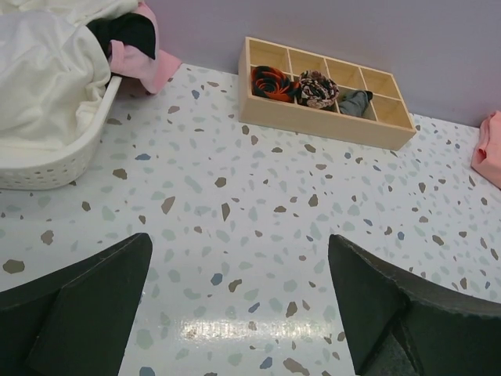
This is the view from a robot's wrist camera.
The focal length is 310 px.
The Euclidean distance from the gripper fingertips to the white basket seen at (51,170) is 10.1 in.
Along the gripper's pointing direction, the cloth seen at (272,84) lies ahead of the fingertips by 15.1 in.
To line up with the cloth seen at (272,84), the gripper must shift right.
